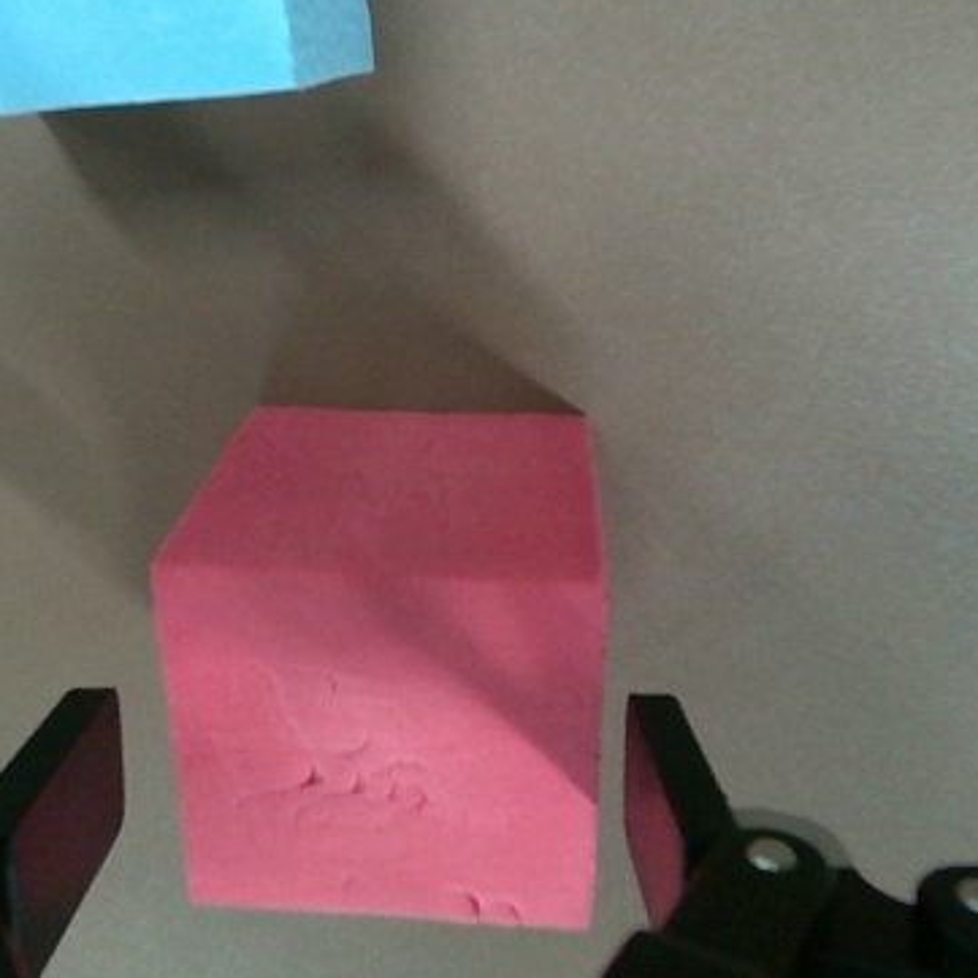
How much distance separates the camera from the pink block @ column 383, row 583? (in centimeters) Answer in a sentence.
The distance between the lens and the pink block @ column 383, row 583 is 14.1cm.
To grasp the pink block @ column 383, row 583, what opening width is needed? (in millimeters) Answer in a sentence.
The real-world width of the pink block @ column 383, row 583 is close to 61mm.
